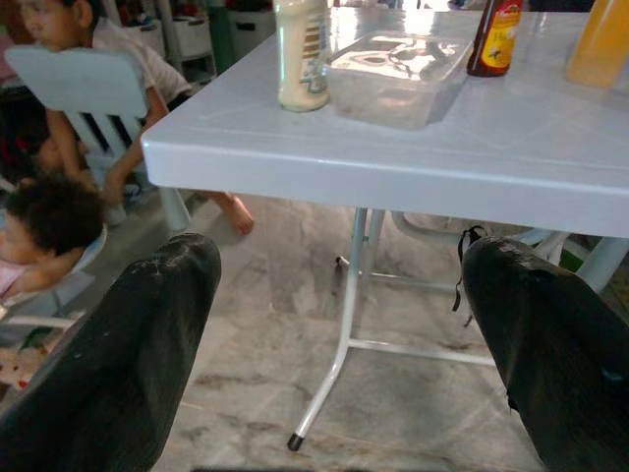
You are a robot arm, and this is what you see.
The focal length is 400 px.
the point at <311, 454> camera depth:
34 inches.
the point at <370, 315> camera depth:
46 inches.
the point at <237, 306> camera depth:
46 inches.
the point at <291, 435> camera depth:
35 inches.
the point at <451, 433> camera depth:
35 inches.
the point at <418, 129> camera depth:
15 inches.
